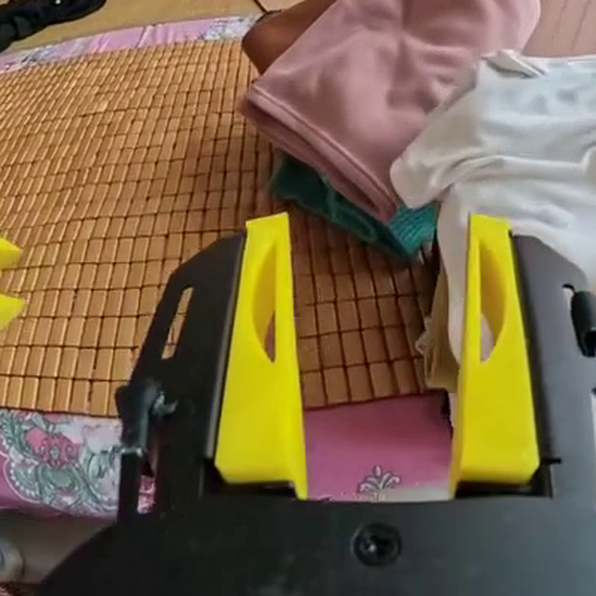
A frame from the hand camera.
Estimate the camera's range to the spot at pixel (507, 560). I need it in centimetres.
4.5 centimetres.
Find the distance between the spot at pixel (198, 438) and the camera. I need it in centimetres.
7.1 centimetres.
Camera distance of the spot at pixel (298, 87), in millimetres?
407 millimetres.
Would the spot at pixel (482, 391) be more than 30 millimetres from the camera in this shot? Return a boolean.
True
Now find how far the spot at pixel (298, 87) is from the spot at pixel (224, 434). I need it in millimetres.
415 millimetres.
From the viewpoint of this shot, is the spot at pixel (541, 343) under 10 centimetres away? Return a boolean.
True
